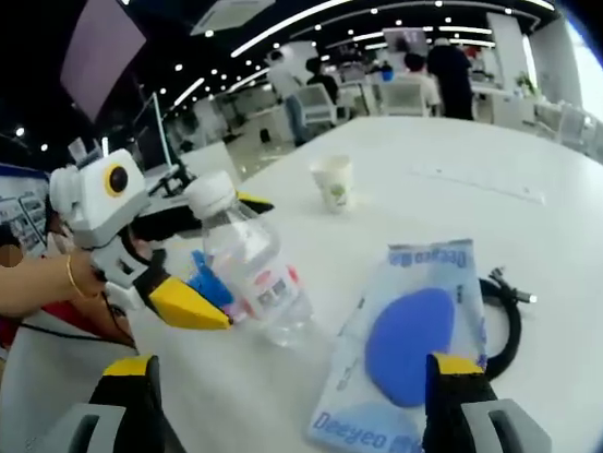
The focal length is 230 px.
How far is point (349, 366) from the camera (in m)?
0.18
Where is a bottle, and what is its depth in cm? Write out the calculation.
Position in the image: (240, 242)
Edges: (222, 280), (278, 237)
Span in pixels = sqrt((278 - 222)^2 + (280 - 237)^2) = 71 px
Real span ≈ 4.9 cm
Distance = focal length * real span / span in pixels = 230 * 4.9 / 71 = 15.9 cm
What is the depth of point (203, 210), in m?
0.14
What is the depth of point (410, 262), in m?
0.22
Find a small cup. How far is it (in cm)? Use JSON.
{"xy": [333, 174], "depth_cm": 32.4}
